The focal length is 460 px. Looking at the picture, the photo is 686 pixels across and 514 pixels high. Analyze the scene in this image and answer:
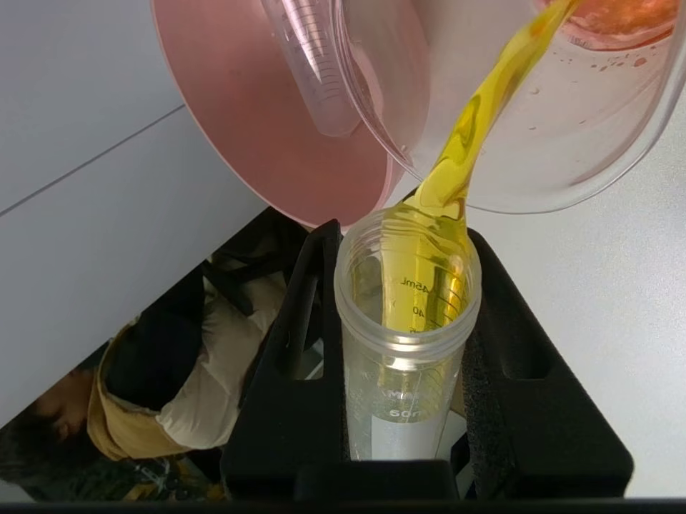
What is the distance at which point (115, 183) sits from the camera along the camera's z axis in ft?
1.366

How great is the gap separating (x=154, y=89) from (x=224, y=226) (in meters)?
0.343

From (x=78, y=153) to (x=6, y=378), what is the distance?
292 mm

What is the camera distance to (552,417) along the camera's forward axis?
0.228 ft

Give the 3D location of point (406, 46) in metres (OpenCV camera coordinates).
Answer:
(0.025, -0.084, 0.182)

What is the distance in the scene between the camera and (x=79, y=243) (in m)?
0.435

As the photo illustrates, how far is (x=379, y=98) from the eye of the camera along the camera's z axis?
0.166 m

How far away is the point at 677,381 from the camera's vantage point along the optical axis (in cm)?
25.9

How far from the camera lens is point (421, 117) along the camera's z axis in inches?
7.96

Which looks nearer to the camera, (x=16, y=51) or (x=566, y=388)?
(x=566, y=388)

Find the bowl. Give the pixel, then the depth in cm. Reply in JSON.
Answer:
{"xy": [247, 121], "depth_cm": 28.1}

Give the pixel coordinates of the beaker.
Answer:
(619, 143)

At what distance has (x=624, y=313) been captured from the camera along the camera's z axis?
25.3 centimetres

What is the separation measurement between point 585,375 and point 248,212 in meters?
0.566

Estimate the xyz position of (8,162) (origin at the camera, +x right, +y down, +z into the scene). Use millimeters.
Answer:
(-221, -63, 308)

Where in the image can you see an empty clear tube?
(314, 71)

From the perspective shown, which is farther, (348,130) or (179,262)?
(179,262)

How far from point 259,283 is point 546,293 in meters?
0.800

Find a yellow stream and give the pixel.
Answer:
[475, 121]

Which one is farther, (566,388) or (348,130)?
(348,130)

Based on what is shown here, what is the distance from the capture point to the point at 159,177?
1.533 feet
